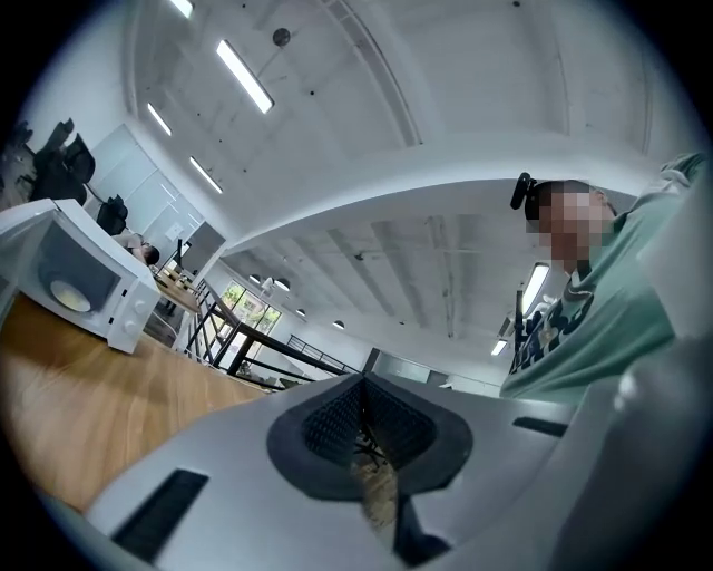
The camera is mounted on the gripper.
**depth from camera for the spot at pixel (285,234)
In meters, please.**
About 2.065 meters

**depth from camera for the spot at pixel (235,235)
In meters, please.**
About 4.408 meters

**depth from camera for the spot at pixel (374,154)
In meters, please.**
About 2.009 meters

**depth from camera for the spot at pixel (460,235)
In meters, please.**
About 2.372 meters

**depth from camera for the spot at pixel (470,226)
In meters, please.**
About 2.164 meters

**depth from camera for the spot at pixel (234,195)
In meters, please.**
About 4.180 meters

